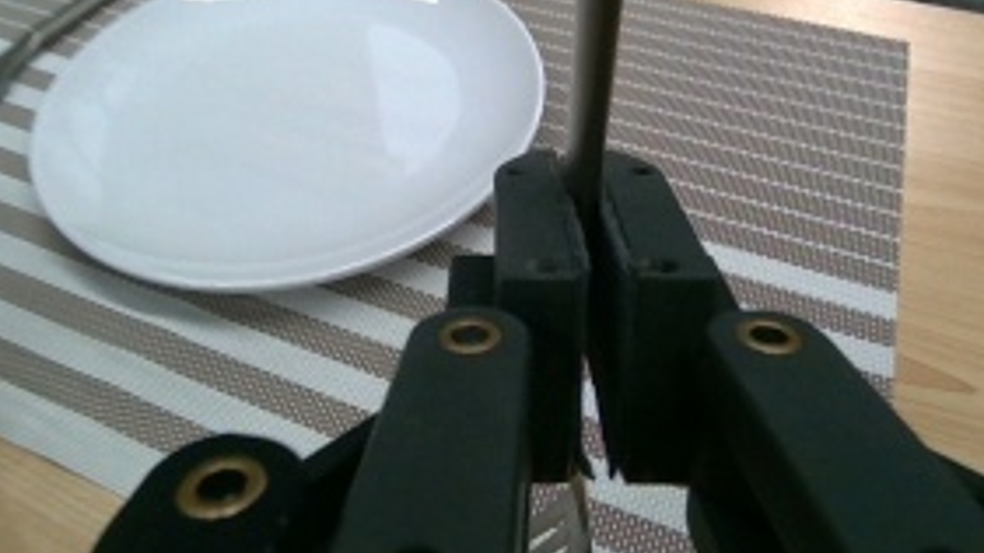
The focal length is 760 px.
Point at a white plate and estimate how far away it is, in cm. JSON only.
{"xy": [281, 124], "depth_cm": 31.3}
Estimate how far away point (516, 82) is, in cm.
31.6
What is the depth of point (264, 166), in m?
0.295
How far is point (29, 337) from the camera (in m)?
0.248
